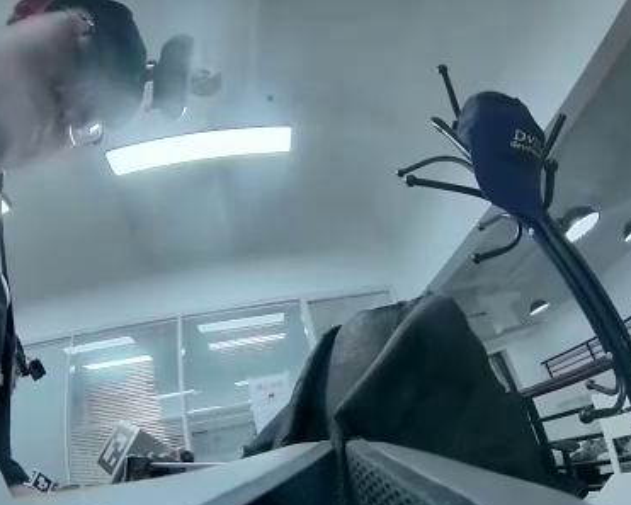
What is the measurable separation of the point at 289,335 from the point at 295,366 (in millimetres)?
280

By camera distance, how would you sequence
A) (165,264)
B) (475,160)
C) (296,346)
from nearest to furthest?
(475,160) → (296,346) → (165,264)

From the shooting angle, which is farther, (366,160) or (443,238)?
(366,160)

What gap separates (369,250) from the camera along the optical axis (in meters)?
2.903

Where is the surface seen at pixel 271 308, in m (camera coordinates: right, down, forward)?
(-0.401, 0.489, 2.252)

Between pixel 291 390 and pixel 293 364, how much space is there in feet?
0.747

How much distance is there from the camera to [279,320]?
7.238ft

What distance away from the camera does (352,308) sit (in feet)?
7.882

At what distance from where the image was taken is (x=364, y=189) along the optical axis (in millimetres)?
2805

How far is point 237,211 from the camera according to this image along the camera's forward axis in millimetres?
2566

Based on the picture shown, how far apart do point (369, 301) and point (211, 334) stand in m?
1.507

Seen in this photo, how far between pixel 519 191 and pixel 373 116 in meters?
2.469

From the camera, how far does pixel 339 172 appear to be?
265.2 cm

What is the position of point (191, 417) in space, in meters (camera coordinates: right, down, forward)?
(-0.944, 1.139, 1.537)

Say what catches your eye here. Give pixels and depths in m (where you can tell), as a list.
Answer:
- dark cap (504, 145): 0.313 m
- bag (410, 385)
- coat rack (618, 339)

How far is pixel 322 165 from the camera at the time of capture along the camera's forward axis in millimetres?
2584

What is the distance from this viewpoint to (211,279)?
92.56 inches
